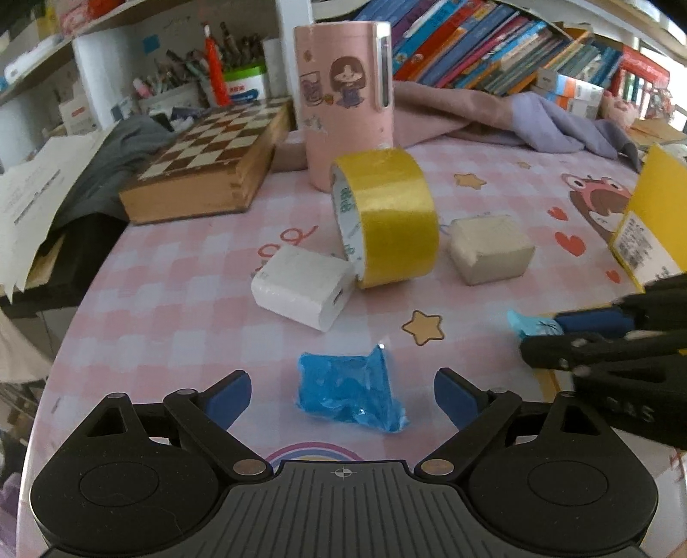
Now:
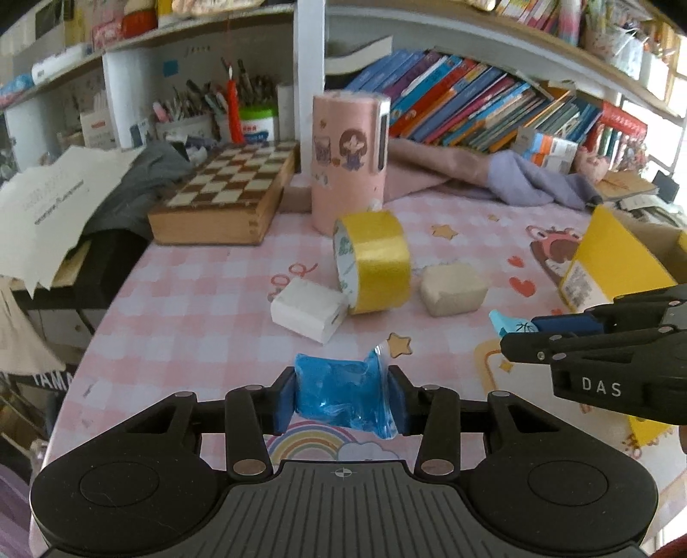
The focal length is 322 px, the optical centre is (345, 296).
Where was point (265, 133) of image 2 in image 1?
[255, 92]
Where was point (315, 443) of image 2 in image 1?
hidden
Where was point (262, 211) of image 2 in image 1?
[246, 171]
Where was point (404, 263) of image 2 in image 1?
[427, 214]
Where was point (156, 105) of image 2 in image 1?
[136, 82]
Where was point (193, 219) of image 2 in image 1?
[167, 190]
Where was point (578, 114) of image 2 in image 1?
[599, 57]
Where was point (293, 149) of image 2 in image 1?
[286, 104]
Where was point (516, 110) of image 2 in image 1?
[533, 51]
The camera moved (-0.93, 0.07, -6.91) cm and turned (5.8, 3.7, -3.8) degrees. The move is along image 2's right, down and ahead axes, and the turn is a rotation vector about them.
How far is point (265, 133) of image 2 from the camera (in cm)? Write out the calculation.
Match in image 1: (255, 92)
Lens distortion: too large to triangulate
Depth: about 53.0 cm
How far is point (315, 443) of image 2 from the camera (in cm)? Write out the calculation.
Match in image 1: hidden, so can't triangulate
Depth: about 19.8 cm
